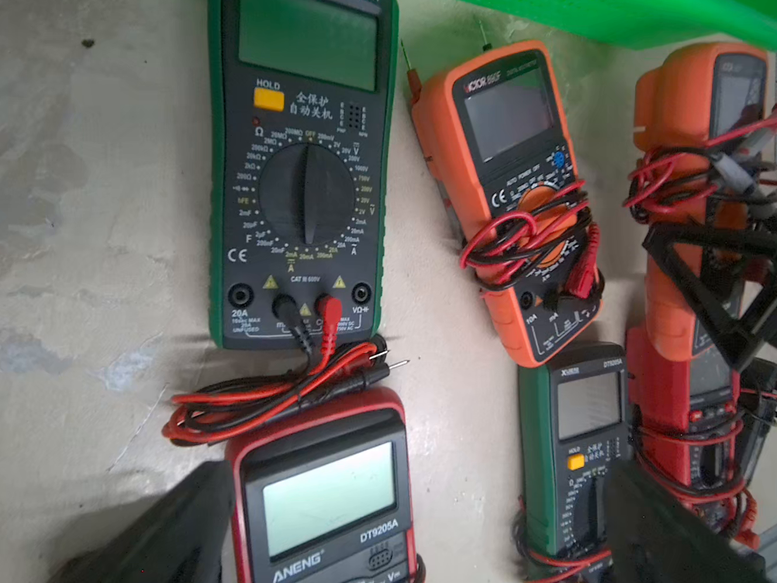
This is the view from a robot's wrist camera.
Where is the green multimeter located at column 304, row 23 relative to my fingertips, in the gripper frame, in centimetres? Left: 5.2 cm / up: 9.6 cm / forward: 13.9 cm
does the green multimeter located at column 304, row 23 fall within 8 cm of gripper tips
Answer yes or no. No
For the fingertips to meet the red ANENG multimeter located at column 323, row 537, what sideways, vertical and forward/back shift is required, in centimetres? Left: 4.4 cm / down: 10.2 cm / forward: 4.5 cm
